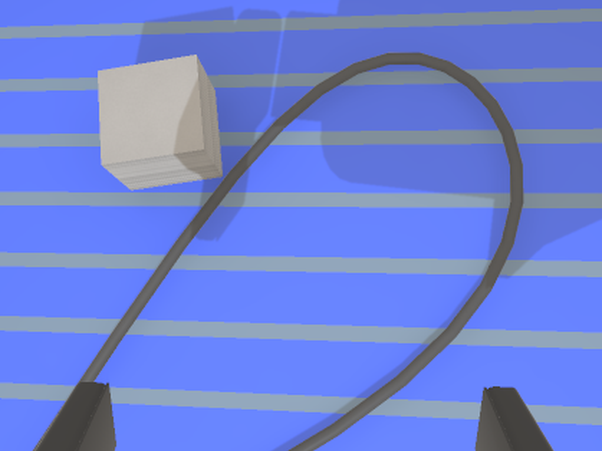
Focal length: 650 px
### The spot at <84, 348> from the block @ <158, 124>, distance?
85 millimeters

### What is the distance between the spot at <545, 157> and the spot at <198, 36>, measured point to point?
140 millimeters

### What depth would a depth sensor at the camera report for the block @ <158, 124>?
222 millimeters

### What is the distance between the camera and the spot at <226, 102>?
252 millimeters

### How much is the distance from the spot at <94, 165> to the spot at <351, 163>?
99 millimeters

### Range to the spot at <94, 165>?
252 millimeters

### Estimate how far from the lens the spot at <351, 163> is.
241 millimeters

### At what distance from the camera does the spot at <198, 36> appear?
261 millimeters

